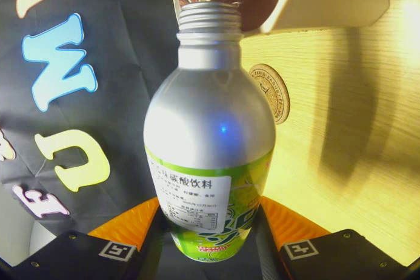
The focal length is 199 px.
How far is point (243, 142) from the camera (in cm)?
7.6
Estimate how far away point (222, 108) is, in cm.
7.5
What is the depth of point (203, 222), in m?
0.094
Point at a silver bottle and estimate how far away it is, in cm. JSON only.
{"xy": [210, 123], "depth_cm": 7.3}
